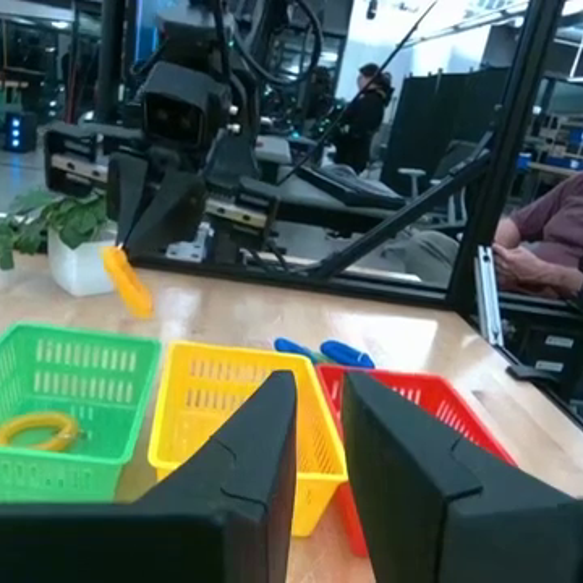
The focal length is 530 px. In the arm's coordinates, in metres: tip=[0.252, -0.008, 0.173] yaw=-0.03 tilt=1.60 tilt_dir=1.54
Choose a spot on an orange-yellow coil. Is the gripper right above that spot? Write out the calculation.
Orange-yellow coil: pixel (36, 429)
Going straight down, the gripper lands: below the picture
Offset right in the picture ≈ -0.144 m
Offset up in the picture ≈ 0.217 m
Picture right, in the arm's axes = (cos(yaw), sin(yaw)) = (cos(-0.03), sin(-0.03)) = (1.000, -0.030)
Picture up, in the arm's axes = (-sin(yaw), cos(yaw)) = (0.030, 1.000)
Move = offset right · picture right + offset up · picture up = -0.144 · (1.000, -0.030) + 0.217 · (0.030, 1.000) = (-0.137, 0.221) m
Target = tip + move = (0.252, -0.008) + (-0.137, 0.221) = (0.115, 0.213) m
Length of the move = √((-0.137)² + 0.221²) = 0.260 m
Lined up (within 0.02 m)? 0.260 ≥ 0.02, so no
